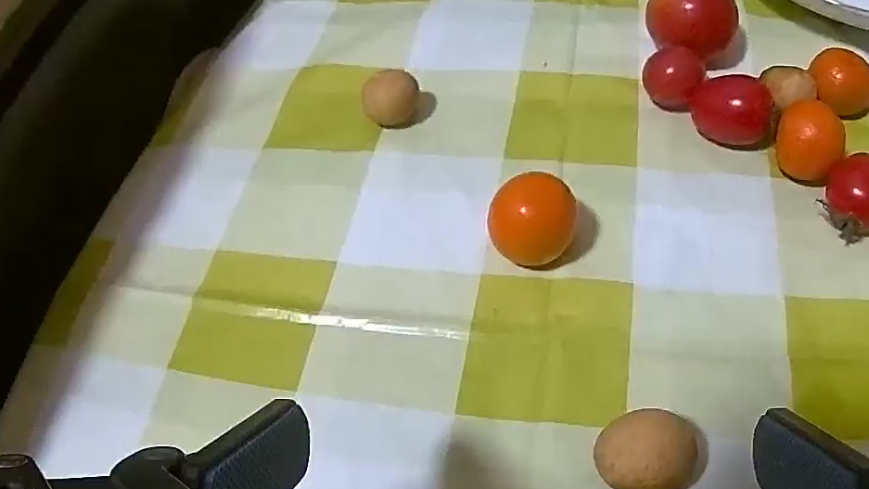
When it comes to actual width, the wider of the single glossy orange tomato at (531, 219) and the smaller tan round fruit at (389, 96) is the single glossy orange tomato.
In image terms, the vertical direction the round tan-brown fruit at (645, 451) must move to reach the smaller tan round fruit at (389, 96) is up.
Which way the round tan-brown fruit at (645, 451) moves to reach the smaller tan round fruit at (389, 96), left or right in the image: left.
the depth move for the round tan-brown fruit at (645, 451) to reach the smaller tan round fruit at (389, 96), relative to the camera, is farther
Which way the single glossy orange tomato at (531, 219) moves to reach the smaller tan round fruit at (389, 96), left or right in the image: left.
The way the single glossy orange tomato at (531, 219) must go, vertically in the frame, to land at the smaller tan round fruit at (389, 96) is up.
